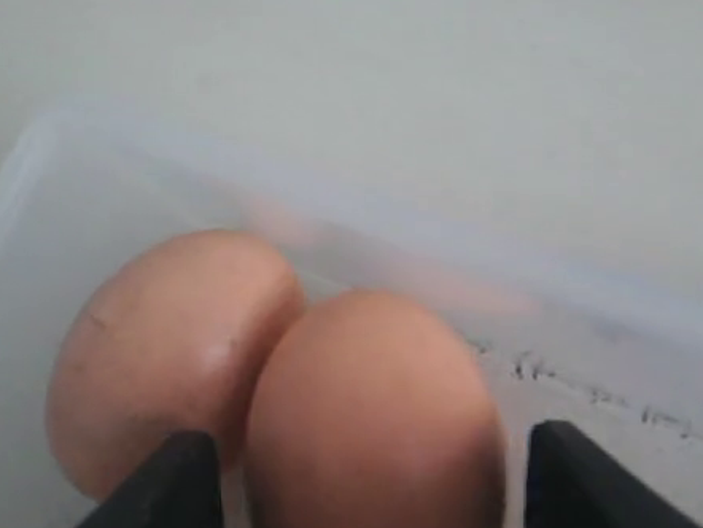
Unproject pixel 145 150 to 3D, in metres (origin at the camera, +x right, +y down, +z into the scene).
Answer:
(-0.057, -0.032, 0.221)

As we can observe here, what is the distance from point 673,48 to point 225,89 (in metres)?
0.116

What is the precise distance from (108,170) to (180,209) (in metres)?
0.031

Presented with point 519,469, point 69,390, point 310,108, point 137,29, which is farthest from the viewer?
point 137,29

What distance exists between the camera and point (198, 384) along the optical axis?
5.47 inches

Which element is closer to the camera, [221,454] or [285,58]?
[221,454]

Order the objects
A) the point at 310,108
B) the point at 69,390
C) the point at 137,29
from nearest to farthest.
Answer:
the point at 69,390 → the point at 310,108 → the point at 137,29

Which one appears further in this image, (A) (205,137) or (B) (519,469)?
(A) (205,137)

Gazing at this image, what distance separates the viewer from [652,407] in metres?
0.145

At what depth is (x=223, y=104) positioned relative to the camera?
0.217 meters

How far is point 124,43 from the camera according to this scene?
0.797 feet

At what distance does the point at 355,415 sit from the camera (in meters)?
0.115

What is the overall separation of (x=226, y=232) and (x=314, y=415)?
5.3 cm

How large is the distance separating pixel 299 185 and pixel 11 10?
144 millimetres

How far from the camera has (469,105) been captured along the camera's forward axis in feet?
0.616

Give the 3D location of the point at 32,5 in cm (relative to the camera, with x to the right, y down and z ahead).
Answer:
(-10.7, -8.7, 26.7)

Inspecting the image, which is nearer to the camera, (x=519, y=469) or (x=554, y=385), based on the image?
(x=519, y=469)

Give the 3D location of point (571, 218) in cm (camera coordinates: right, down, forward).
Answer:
(4.7, -1.0, 16.6)

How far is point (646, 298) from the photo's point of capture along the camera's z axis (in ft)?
0.503

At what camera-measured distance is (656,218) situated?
0.526 ft

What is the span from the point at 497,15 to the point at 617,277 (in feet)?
0.253

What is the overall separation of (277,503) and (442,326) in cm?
3.9

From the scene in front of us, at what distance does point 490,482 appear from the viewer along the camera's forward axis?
117mm
